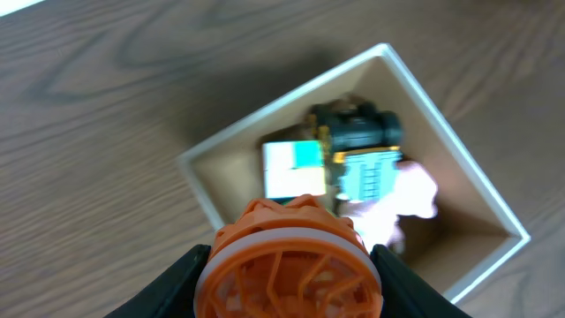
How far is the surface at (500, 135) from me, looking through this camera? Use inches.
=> Measured from the camera, the surface at (500, 135) is 13.3 inches away.
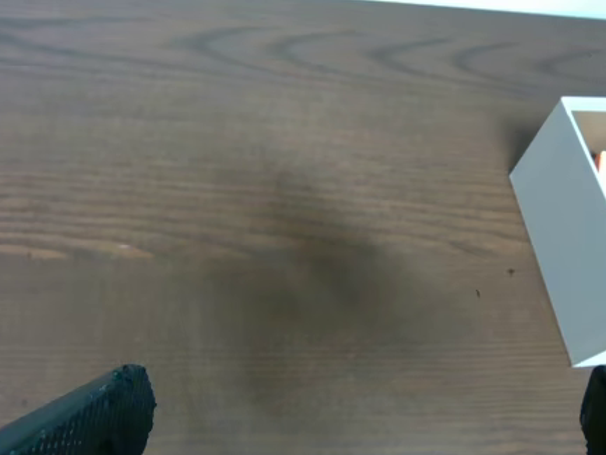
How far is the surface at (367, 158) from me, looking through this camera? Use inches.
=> Measured from the camera, the surface at (367, 158) is 16.6 inches away.
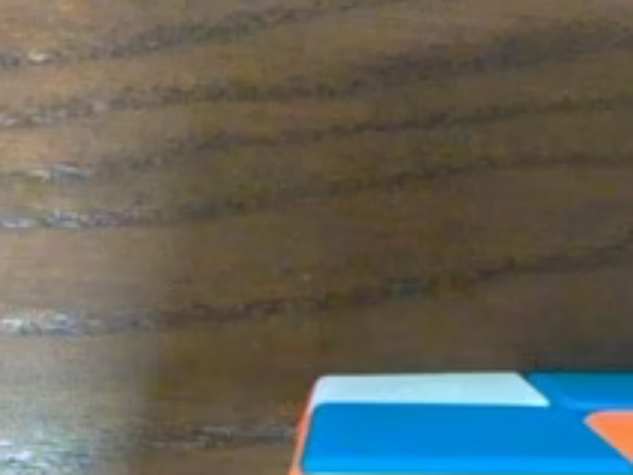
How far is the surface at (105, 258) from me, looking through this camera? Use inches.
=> Measured from the camera, the surface at (105, 258) is 4.7 inches away.
